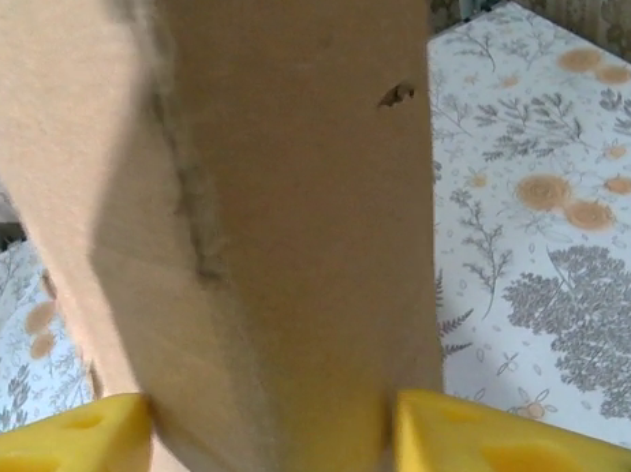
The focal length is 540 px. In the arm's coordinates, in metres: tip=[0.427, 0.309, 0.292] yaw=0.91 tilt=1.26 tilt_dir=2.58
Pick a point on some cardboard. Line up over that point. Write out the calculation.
Cardboard: pixel (186, 71)
Going straight down, the gripper lands at: (271, 416)
Offset right in the picture ≈ 0.013 m (as if seen from straight overhead; perspective puts the point's pixel left of the landing spot)
Offset up in the picture ≈ 0.003 m
Picture right, in the arm's axes = (cos(yaw), sin(yaw)) = (cos(0.91), sin(0.91)) = (0.614, 0.790)
Picture up, in the arm's axes = (-sin(yaw), cos(yaw)) = (-0.790, 0.614)
Move = offset right × picture right + offset up × picture up = 0.013 × (0.614, 0.790) + 0.003 × (-0.790, 0.614) = (0.006, 0.012) m
Goal = tip + move = (0.427, 0.309) + (0.006, 0.012) = (0.433, 0.321) m
Length of the move = √(0.006² + 0.012²) = 0.013 m
Lined up before the move (within 0.02 m)? 0.013 < 0.02, so yes
